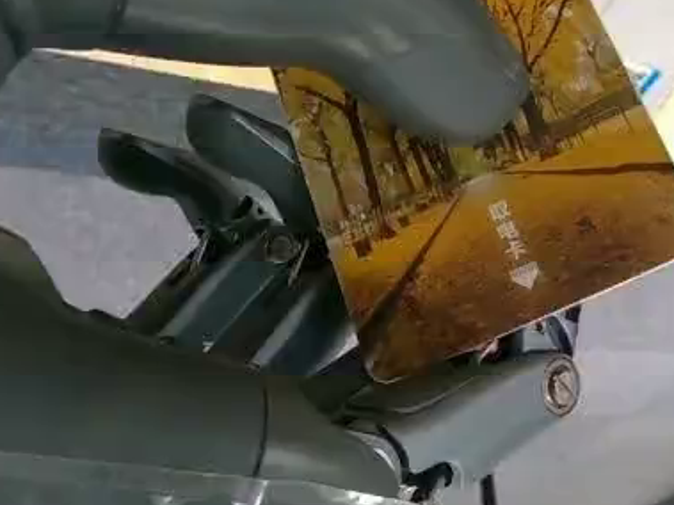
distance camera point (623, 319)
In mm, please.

1999 mm

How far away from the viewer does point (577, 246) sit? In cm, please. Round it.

12 cm

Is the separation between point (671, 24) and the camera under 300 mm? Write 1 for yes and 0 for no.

1

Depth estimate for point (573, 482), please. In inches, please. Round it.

127 in

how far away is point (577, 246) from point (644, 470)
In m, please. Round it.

3.40 m

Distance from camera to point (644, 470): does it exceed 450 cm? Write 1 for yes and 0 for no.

0

